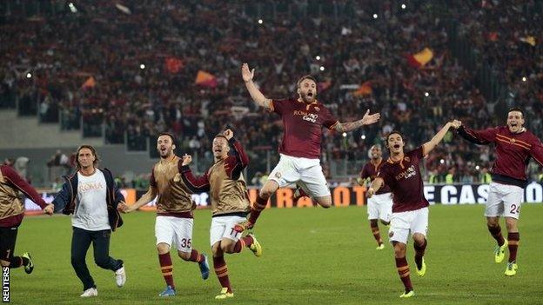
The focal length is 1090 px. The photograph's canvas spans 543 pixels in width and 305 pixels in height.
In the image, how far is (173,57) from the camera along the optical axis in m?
55.2

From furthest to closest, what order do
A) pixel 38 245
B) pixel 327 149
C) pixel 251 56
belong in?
pixel 251 56 > pixel 327 149 > pixel 38 245

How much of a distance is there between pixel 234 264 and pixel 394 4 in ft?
134

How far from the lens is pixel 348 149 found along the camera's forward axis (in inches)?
1855

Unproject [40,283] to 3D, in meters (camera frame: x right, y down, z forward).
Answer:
(-4.05, 2.30, 19.09)

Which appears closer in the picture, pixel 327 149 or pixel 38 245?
pixel 38 245

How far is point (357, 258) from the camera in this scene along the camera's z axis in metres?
22.6

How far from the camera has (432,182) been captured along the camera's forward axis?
4459 cm

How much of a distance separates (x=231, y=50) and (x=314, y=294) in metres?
41.2

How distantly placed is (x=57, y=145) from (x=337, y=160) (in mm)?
12826

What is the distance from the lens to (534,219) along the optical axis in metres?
33.2

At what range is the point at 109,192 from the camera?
16.3 m

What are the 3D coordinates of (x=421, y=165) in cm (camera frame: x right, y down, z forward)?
(612, 53, 4444)

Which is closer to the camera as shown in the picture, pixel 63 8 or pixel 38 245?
pixel 38 245

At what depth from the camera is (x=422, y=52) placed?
55781 mm

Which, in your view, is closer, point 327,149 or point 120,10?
point 327,149

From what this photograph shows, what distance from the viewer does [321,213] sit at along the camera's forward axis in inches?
1583

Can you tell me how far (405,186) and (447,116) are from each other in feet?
118

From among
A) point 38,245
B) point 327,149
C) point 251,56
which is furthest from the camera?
point 251,56

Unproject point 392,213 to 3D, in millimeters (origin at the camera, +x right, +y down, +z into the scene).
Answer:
(1809, 908, 16250)

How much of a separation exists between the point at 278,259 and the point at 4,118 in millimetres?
28822

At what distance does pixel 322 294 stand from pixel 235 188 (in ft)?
6.75

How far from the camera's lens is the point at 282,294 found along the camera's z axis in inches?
648
